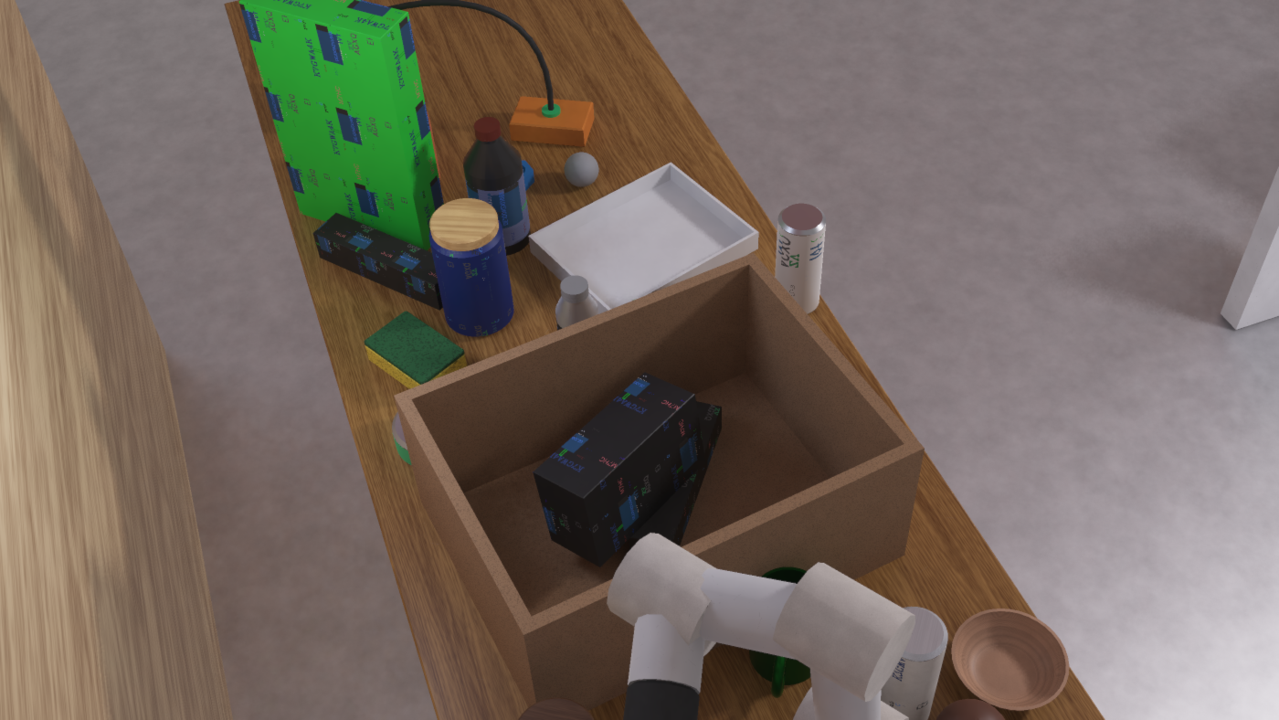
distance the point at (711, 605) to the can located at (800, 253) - 2.0 feet
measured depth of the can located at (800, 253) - 4.9 feet
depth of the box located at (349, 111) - 5.1 feet
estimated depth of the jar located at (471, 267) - 4.9 feet
